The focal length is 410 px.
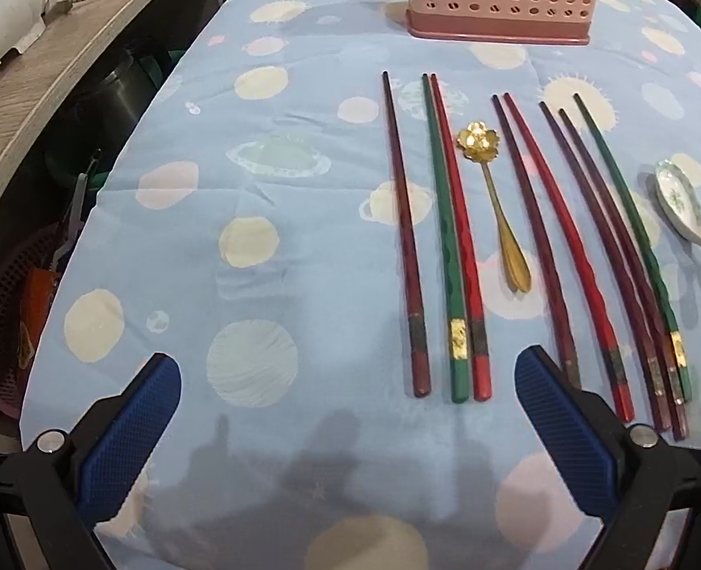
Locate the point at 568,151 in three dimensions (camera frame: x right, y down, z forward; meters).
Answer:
(0.149, -0.086, 0.239)

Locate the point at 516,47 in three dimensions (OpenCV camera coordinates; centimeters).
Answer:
(15.0, -20.6, 29.7)

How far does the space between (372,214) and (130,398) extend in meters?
0.172

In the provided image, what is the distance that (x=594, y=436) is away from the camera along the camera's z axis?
70mm

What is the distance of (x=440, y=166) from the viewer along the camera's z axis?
0.240 metres

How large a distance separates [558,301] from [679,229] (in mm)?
115

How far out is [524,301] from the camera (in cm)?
19.8

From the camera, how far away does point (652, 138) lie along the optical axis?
0.240 meters

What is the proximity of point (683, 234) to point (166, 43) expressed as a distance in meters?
0.789

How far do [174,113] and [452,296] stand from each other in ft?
0.850

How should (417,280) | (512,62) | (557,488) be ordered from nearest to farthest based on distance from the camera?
(557,488) < (417,280) < (512,62)

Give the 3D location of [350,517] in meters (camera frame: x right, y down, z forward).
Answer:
(0.000, 0.103, 0.160)

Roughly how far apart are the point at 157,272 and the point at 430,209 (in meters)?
0.164

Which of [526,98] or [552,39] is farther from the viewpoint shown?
[552,39]

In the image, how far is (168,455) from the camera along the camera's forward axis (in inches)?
6.89

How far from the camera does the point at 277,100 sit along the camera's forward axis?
28.5 centimetres

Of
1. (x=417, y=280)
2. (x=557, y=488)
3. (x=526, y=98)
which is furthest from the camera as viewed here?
(x=526, y=98)

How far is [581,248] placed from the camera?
204mm

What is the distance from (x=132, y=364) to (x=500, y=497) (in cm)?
19.4

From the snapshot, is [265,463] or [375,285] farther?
[375,285]

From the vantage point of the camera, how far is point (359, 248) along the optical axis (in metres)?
0.220

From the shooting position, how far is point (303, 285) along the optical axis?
21.2cm

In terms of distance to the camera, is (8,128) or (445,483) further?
(8,128)
